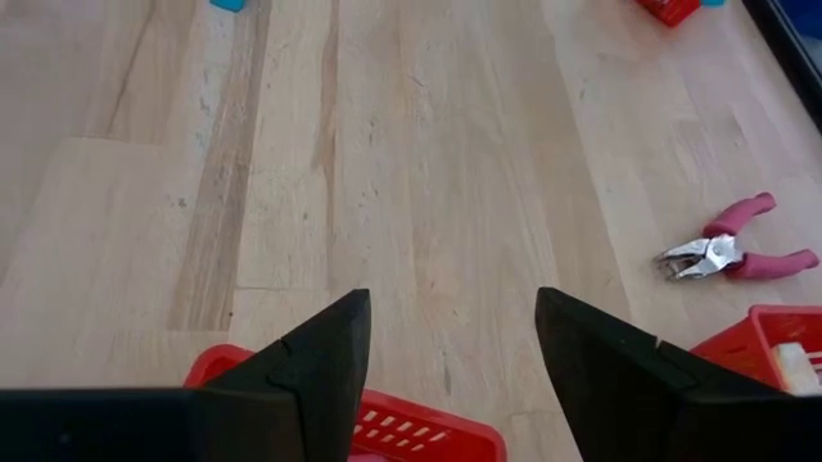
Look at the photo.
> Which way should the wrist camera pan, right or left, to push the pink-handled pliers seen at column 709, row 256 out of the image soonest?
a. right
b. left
b
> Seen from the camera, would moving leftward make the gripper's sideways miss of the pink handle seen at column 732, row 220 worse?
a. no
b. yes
b
